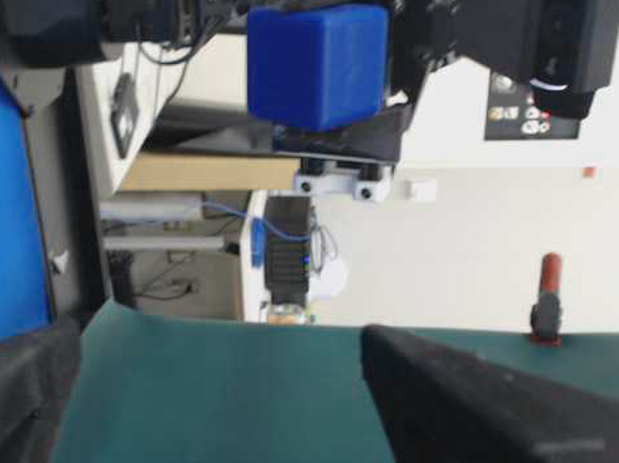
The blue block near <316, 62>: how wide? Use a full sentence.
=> To fit around the blue block near <316, 62>, the fingers should spread 5.1 centimetres.
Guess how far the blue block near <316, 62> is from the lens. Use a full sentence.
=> The depth of the blue block near <316, 62> is 29.5 centimetres.
